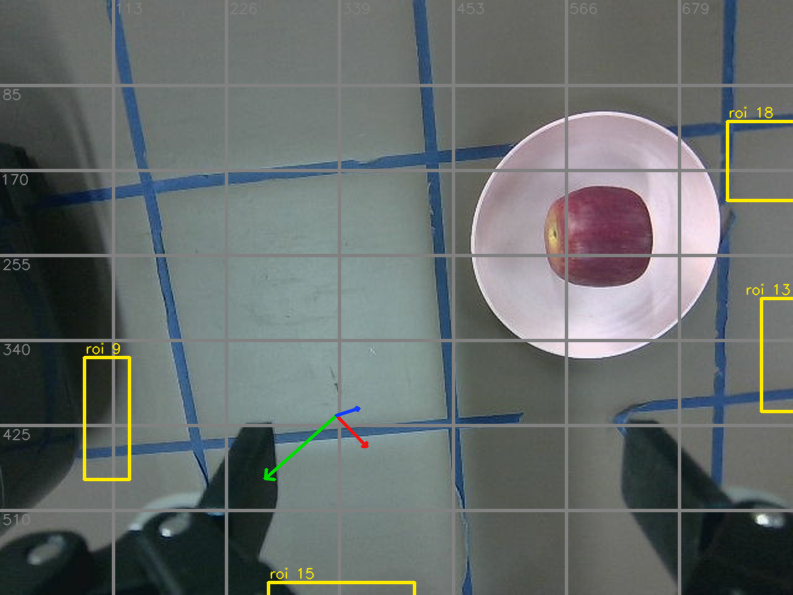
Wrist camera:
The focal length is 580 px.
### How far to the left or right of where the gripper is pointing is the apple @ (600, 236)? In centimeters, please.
Right: 11.9 cm.

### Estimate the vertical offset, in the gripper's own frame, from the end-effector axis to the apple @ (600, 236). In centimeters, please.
Up: 2.8 cm.

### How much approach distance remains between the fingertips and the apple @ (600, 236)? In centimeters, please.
Roughly 26.2 cm.

